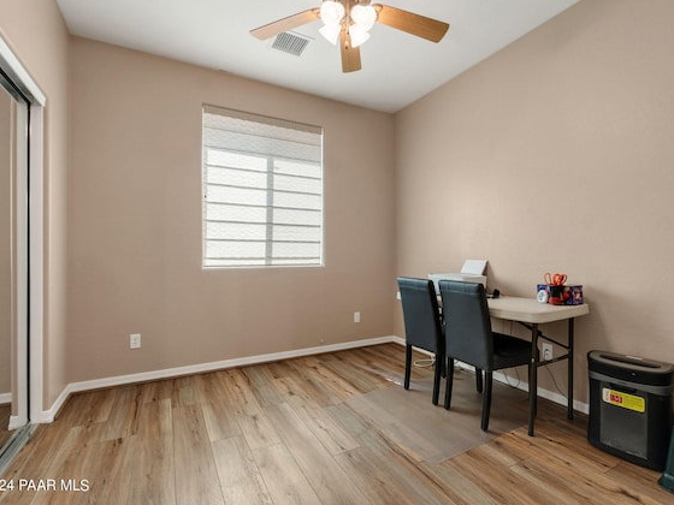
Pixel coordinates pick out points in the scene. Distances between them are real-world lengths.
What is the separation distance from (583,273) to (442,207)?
57.9 inches

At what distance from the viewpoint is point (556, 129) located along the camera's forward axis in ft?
8.01

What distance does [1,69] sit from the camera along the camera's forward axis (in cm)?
183

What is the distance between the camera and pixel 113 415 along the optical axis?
94.6 inches

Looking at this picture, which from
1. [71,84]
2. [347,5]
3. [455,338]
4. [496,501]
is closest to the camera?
[496,501]

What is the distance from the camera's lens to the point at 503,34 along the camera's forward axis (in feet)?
8.63

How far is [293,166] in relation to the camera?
368 centimetres

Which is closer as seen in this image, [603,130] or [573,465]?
[573,465]

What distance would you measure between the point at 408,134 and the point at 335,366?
2682 mm

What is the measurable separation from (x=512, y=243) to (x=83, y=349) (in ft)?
11.5

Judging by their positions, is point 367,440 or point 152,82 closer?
point 367,440

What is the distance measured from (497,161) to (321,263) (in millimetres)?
2000

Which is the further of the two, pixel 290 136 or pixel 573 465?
pixel 290 136

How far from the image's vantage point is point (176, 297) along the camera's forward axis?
10.3ft

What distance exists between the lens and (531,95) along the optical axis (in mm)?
2616

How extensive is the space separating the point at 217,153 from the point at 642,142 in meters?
3.25

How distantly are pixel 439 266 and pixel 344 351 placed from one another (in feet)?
4.53

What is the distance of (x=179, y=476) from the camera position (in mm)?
1755

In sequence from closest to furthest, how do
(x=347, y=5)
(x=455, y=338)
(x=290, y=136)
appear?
(x=347, y=5)
(x=455, y=338)
(x=290, y=136)

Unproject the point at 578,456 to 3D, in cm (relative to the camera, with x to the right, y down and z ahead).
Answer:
(130, 110, 181)

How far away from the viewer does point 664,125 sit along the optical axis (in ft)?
6.19

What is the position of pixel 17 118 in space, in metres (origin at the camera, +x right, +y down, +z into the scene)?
(-1.82, -0.77, 2.09)

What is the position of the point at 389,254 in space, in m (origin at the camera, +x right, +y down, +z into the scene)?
(0.64, 0.02, 4.20)
